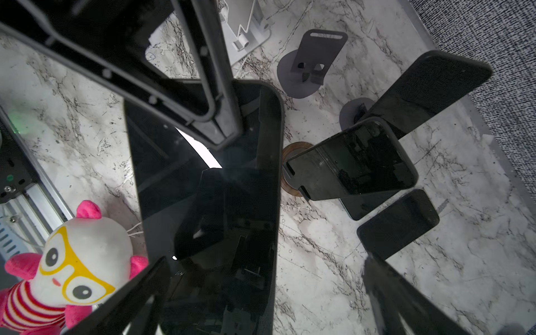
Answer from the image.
If the gripper moves 140 millimeters in the direction it points, is it still short of the black phone at pixel (399,225), or not? Answer yes or no.
yes
What is the lateral distance, with direction, from the gripper tips to the black phone at pixel (399,225)?
right 260 millimeters
